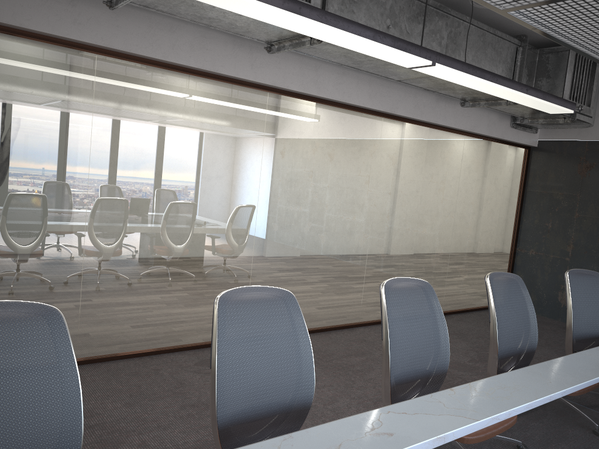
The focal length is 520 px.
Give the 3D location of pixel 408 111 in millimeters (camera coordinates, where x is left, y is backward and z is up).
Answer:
(-1219, -5830, 1272)

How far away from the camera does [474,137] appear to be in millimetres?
6872

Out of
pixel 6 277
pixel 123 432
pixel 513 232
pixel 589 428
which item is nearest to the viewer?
pixel 589 428

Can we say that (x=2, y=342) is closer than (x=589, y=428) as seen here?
Yes

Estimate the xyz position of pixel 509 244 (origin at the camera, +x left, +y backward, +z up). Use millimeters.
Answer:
(-3134, -7752, -293)

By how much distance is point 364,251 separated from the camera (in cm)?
588

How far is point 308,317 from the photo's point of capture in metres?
5.50

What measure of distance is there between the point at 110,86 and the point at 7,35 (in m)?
0.73

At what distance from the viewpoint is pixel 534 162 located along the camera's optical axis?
7663mm

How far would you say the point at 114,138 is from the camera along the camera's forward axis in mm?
4020

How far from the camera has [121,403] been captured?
351cm

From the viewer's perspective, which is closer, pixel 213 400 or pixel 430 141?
pixel 213 400

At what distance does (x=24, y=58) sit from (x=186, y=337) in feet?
8.40

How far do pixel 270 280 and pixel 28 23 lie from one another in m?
2.95

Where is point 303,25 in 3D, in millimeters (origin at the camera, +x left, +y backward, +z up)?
(-20, -2777, 1066)

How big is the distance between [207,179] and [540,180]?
5.29 m

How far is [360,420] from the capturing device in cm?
197

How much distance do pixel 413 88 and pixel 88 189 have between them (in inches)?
144

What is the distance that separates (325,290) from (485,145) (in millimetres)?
3218

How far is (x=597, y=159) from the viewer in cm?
698

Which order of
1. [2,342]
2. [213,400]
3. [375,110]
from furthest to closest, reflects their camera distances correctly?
1. [375,110]
2. [213,400]
3. [2,342]

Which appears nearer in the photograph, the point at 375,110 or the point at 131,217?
the point at 131,217

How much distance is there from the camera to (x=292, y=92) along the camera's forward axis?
4946 mm
